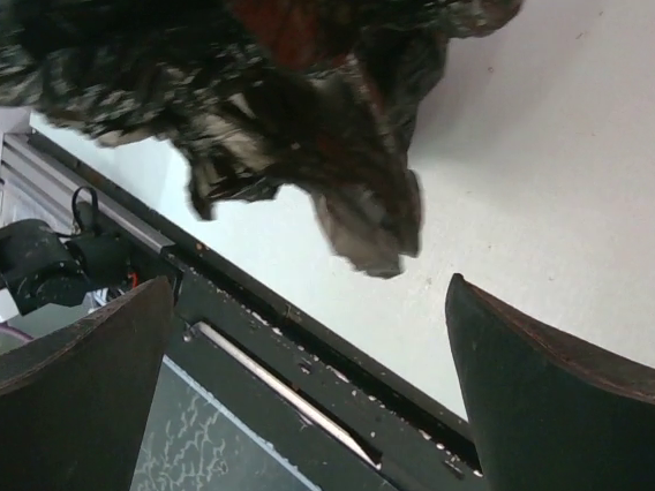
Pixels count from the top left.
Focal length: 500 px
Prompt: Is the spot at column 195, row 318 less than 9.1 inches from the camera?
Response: no

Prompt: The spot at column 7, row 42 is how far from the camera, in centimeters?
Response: approximately 18.0 centimeters

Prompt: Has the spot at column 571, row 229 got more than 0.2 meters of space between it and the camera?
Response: yes

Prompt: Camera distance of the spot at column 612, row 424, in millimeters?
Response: approximately 69 millimeters

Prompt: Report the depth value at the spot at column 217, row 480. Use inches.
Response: approximately 21.9 inches

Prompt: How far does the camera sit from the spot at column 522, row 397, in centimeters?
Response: approximately 9.7 centimeters

